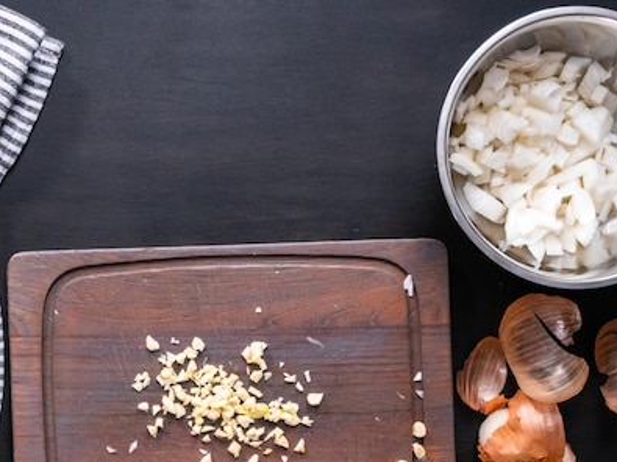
[request] Is it more than 50 cm from the camera to the point at (469, 31)? (Y/N)
[reply] Y
[request] Tell me how far into the scene the dark wood cutting board located at (233, 306) sits, measured from the camera. (in cm) Leave out the unit.
[reply] 101.6
[request] Checking: how far is the dark wood cutting board located at (233, 306) from the point at (238, 342)? (in cm) Leave out the unit.
[reply] 2.5
[request] Tell me how far it is between the point at (599, 127) and the point at (469, 31). (in cm) Leave out the unit.
[reply] 11.7
[request] How far into the scene is the point at (599, 127), counting from the camera? (in cm) Leave out the unit.
[reply] 97.3
[request] Find the depth of the point at (313, 77). (in cm) Leave out the unit.
[reply] 102.6
